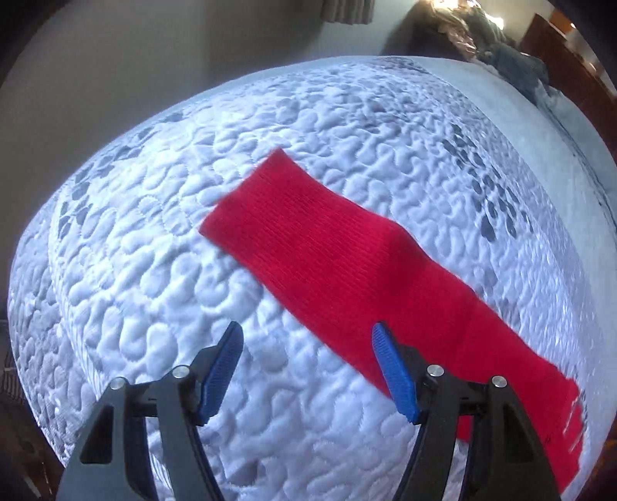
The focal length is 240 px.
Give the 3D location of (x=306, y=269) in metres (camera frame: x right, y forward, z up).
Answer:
(-0.001, 0.142, -0.005)

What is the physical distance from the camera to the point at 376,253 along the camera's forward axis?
0.15 metres

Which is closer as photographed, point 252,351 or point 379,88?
point 252,351

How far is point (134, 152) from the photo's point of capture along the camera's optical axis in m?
0.15

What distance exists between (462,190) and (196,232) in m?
0.25

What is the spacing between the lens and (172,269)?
0.13 m

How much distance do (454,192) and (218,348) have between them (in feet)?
0.78

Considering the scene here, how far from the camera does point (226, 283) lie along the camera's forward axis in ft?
0.44

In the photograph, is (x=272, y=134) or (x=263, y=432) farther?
(x=272, y=134)

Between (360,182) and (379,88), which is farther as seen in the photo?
(379,88)

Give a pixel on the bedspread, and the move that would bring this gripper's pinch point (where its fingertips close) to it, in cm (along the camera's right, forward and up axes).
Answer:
(154, 269), offset (-9.6, -0.4, 2.9)

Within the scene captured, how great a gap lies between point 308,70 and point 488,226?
11.00 inches

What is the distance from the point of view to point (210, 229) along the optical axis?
138 millimetres

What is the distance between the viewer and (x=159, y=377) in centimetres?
10.8

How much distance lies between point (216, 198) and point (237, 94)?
13.8 cm

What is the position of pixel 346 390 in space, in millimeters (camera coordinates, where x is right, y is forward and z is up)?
(23, 126, -78)

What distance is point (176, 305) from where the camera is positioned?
124 millimetres

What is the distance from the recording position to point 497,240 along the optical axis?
19.4 centimetres
